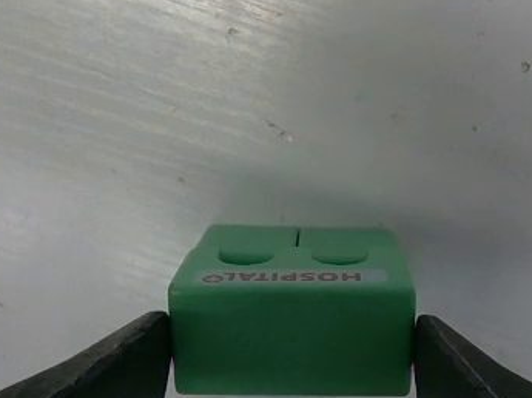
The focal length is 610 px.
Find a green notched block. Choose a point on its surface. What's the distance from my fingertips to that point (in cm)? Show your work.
Where the fingertips would meet: pixel (289, 329), depth ~ 14.9 cm
Green notched block: pixel (284, 310), depth ~ 14.3 cm
Ahead = object depth - fingertip depth = 14.3 - 14.9 = -0.6 cm
Right of the fingertips ~ -0.1 cm
Down from the fingertips ~ -0.5 cm
Total distance = sqrt(ahead**2 + right**2 + down**2) = sqrt((-0.6)**2 + (-0.1)**2 + (-0.5)**2) = 0.8 cm
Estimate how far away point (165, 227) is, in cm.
19.9
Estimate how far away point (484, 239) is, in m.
0.199
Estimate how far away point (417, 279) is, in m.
0.204
